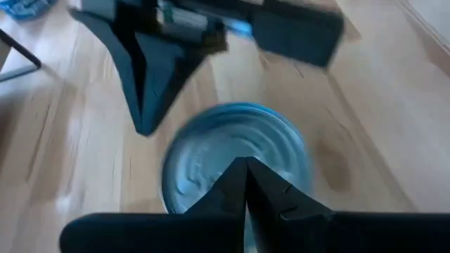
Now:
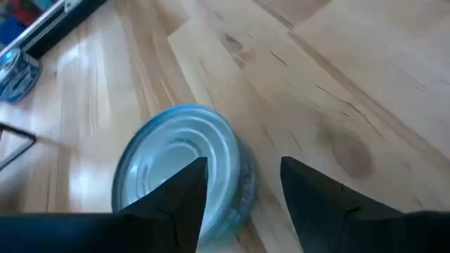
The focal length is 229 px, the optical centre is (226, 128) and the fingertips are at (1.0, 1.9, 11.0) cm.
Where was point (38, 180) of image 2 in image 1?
[35, 107]
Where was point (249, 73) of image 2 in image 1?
[270, 74]
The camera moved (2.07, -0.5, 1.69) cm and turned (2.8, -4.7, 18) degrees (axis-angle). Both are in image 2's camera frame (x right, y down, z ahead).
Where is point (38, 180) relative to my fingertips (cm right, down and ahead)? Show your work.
Match in image 1: (35, 107)
Lens distortion: small
Corrected for the turn = (35, 107) rotated by (-2.8, 4.7, -18) degrees = (68, 173)
Parallax in x = 68 - 38 = 30 px
Pixels from centre = 68 - 226 = -158 px
Depth = (focal length × move right - pixels from centre × move ahead) / parallax = (229 × 2.07 - (-158) × 1.69) / 30 = (474.03 - (-267.02)) / 30 = 741.05 / 30 = 24.7 cm
Right of the camera ≈ -20.6 cm
Down from the camera ≈ 5.7 cm
From the fingertips = (right, down, depth) - fingertips = (-20.6, 5.7, 24.7) - (1.0, 1.9, 11.0) = (-21.6, 3.8, 13.7) cm
Would closing now pinch that exact spot? no
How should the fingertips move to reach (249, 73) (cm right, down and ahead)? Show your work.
Match in image 1: (270, 74)
Lens distortion: small
Corrected for the turn = (270, 74) rotated by (-2.8, 4.7, -18) degrees = (272, 71)
Parallax in x = 272 - 249 = 23 px
Pixels from centre = 272 - 226 = 46 px
Depth = (focal length × move right - pixels from centre × move ahead) / parallax = (229 × 2.07 - 46 × 1.69) / 23 = (474.03 - 77.74) / 23 = 396.29 / 23 = 17.2 cm
Right of the camera = (x - centre x) × depth / focal length = (249 - 226) × 17.2 / 229 = 1.7 cm
Down from the camera = (y - centre y) × depth / focal length = (73 - 128) × 17.2 / 229 = -4.1 cm
From the fingertips = (right, down, depth) - fingertips = (1.7, -4.1, 17.2) - (1.0, 1.9, 11.0) = (0.7, -6.0, 6.2) cm
Would closing now pinch that exact spot? no
